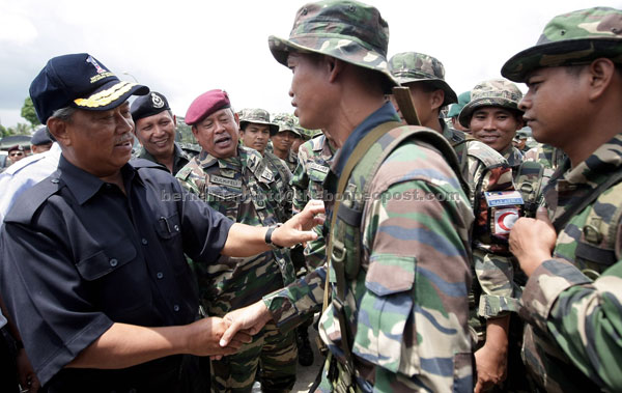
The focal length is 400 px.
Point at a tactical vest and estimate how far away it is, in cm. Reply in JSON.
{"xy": [354, 217], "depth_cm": 85.0}
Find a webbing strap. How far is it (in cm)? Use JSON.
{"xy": [342, 188], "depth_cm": 92.1}
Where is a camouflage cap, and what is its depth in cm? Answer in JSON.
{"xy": [421, 72], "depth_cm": 157.8}
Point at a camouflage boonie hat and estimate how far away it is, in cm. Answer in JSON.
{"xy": [491, 97], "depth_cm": 174.0}
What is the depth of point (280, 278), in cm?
186.9
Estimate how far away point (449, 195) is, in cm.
78.8
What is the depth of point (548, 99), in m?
1.01
